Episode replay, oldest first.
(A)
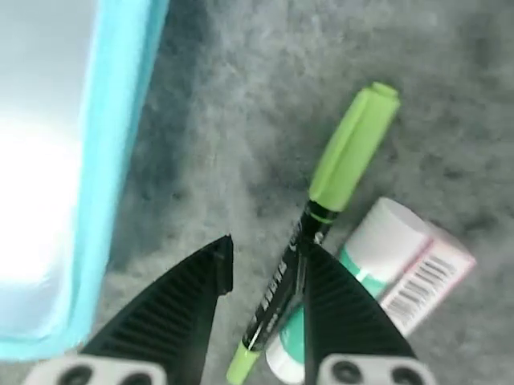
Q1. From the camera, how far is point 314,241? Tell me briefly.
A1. I'd say 0.128 m.

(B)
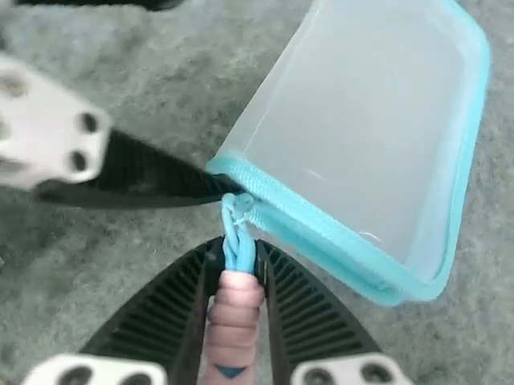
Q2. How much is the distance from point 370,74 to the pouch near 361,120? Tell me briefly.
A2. About 0.036 m, straight-line.

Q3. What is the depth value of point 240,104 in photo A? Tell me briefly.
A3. The camera is 0.116 m from point 240,104 in photo A.

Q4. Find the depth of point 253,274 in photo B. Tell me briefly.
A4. Point 253,274 in photo B sits about 0.129 m away.

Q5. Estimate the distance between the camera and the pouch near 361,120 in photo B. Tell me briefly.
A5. Its depth is about 0.249 m.

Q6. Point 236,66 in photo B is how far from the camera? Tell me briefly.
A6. I'd say 0.245 m.

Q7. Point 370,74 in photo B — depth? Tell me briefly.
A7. Maybe 0.257 m.

